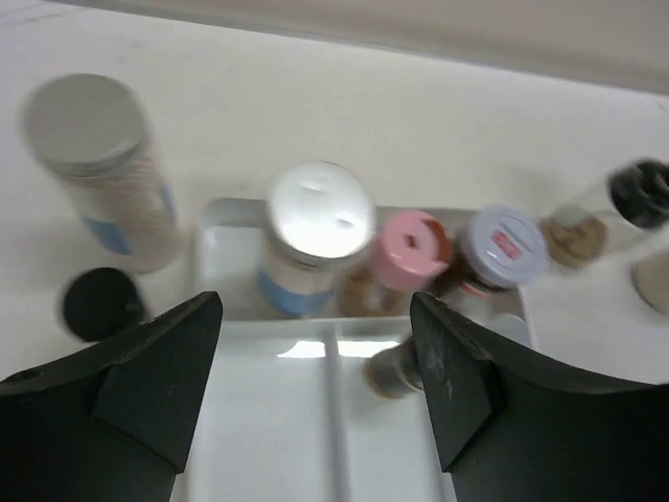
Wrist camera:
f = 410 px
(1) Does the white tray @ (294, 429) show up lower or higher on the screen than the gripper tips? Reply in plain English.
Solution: The white tray @ (294, 429) is lower in the camera image.
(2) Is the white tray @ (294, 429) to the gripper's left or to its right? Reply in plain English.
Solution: Left.
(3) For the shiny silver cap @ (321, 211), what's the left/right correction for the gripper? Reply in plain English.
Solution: Something like 0.002 m to the right.
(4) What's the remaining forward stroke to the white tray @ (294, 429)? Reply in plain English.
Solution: 0.011 m ahead.
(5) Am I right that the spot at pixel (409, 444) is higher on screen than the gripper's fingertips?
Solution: No.
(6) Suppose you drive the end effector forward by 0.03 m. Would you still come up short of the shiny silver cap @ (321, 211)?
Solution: yes
